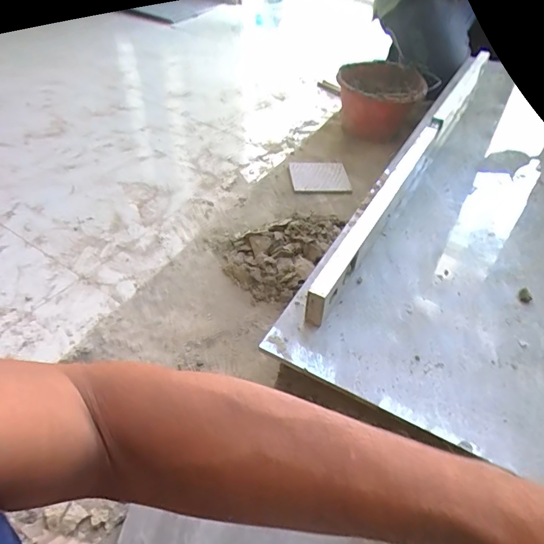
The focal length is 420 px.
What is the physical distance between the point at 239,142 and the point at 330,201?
21.49 inches

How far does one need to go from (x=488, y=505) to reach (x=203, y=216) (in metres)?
1.060

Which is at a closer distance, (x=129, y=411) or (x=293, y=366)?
(x=129, y=411)

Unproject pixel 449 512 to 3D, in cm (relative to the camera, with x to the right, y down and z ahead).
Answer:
(9.2, 12.4, 21.9)

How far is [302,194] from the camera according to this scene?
998 mm

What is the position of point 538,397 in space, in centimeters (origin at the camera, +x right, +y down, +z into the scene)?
(26.8, 12.6, 42.4)

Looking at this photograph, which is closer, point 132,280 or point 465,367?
point 465,367

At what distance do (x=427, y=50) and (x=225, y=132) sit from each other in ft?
2.442

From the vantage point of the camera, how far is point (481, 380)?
0.437 m

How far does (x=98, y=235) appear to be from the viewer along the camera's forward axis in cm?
115.5

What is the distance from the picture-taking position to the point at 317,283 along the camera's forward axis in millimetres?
453

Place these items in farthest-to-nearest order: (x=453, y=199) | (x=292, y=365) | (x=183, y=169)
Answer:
1. (x=183, y=169)
2. (x=453, y=199)
3. (x=292, y=365)

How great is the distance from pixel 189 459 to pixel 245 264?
1.954 feet

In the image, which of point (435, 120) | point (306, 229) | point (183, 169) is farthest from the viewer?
point (183, 169)

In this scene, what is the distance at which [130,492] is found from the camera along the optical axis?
10.07 inches

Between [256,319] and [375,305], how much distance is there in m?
0.308

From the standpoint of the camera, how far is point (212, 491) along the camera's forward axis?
0.811 ft

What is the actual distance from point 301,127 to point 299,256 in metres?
0.929

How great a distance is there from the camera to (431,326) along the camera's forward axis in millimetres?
484

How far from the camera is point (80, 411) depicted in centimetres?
23.5

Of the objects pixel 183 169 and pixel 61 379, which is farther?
pixel 183 169

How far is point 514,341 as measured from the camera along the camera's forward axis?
474mm

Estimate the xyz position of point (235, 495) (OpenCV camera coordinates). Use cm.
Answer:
(-2.1, 12.9, 24.5)
